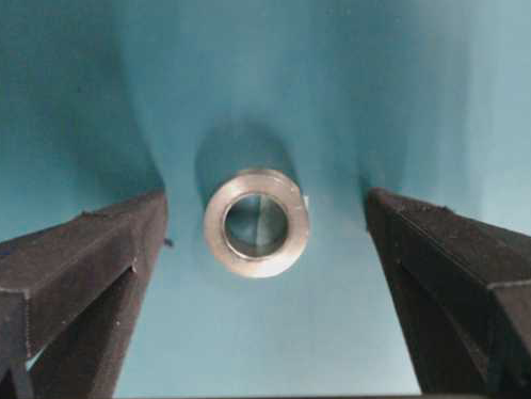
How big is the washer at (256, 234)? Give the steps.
Real size ≈ 2.2 cm
Edge pixels: (256, 169), (256, 277)
Size in pixels = 277 - 169 = 108 px
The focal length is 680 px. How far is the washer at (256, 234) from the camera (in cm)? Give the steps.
Distance from the camera = focal length * real size / size in pixels = 680 * 2.2 / 108 = 13.9 cm
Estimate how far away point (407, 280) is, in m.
0.139
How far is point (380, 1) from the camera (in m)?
0.138
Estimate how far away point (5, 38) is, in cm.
13.6
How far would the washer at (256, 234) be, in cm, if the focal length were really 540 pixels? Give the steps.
Distance from the camera = focal length * real size / size in pixels = 540 * 2.2 / 108 = 11.0 cm
